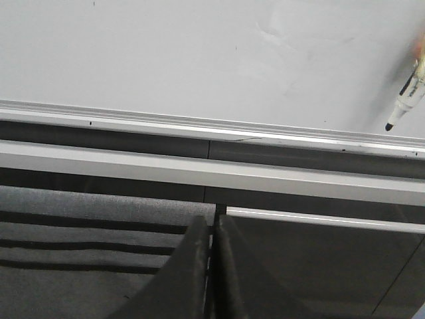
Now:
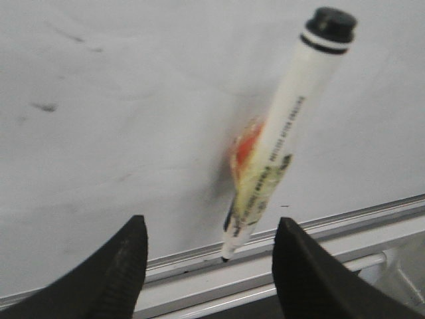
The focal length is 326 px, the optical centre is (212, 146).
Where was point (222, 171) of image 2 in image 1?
[405, 59]
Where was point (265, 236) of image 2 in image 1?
[410, 141]
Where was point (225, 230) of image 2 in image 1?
[401, 94]
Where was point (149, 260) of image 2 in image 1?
[321, 130]
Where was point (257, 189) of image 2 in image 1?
out of view
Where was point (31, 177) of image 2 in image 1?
[301, 21]
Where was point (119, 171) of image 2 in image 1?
[346, 35]
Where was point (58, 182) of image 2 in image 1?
[311, 31]
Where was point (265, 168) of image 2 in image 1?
out of view
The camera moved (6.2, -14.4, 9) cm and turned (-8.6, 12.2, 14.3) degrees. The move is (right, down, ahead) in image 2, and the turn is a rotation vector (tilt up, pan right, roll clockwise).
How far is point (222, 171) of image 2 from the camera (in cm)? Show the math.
Match in image 1: (405, 59)
Lens distortion: small
Corrected for the turn = (405, 59) rotated by (8.6, -12.2, -14.3) degrees = (298, -21)
Parallax in y = -21 - 171 = -192 px
Pixels from centre = -21 - 146 = -167 px
Depth = (focal length * move down - pixels from centre * move ahead) / parallax = (326 * (-14.4) - (-167) * 9) / (-192) = (-4694.4 - (-1503)) / (-192) = -3191.4 / (-192) = 16.6 cm
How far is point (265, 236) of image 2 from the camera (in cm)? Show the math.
Match in image 1: (410, 141)
Lens distortion: small
Corrected for the turn = (410, 141) rotated by (8.6, -12.2, -14.3) degrees = (316, 57)
Parallax in y = 57 - 236 = -179 px
Pixels from centre = 57 - 146 = -89 px
Depth = (focal length * move down - pixels from centre * move ahead) / parallax = (326 * (-14.4) - (-89) * 9) / (-179) = (-4694.4 - (-801)) / (-179) = -3893.4 / (-179) = 21.8 cm
